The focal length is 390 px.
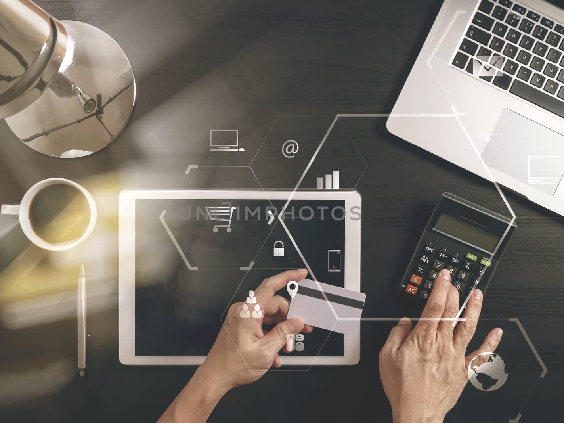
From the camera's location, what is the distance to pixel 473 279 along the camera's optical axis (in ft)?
2.34

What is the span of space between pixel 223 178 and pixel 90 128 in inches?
9.5

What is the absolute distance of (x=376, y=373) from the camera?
73 cm

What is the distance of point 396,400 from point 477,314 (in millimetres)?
210

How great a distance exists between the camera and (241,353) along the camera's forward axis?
66cm

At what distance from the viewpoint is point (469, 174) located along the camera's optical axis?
732 mm

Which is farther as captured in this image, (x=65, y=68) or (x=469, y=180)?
(x=469, y=180)

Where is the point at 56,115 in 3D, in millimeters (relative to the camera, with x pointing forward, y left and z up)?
(645, 375, 161)

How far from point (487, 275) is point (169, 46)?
70cm

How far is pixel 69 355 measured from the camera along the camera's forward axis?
706 millimetres

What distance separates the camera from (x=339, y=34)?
2.38 feet

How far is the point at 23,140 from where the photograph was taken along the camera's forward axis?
0.67m

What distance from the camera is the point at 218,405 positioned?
2.35 feet

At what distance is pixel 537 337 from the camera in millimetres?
745

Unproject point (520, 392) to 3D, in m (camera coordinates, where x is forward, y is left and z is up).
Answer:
(0.74, -0.44, -0.33)

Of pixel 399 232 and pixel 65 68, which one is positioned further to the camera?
pixel 399 232

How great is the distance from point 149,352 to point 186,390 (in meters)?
0.10

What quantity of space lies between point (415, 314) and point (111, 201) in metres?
0.59

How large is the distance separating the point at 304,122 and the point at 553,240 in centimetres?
51

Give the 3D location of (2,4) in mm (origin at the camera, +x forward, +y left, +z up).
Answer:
(399, 289, 215)
